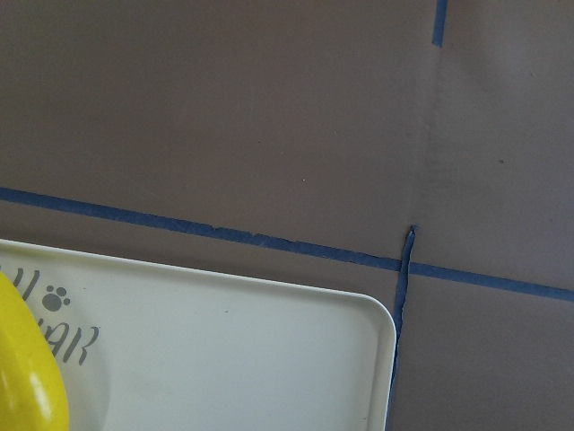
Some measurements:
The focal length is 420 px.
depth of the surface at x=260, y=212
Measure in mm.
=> Approximately 350 mm.
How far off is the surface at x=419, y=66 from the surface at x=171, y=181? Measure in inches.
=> Approximately 9.7 in.
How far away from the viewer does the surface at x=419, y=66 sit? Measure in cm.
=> Approximately 38.3 cm.
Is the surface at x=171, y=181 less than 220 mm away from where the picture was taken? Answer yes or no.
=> No.
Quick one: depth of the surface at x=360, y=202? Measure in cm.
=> Approximately 36.3 cm.
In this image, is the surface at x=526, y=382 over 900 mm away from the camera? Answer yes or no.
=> No.
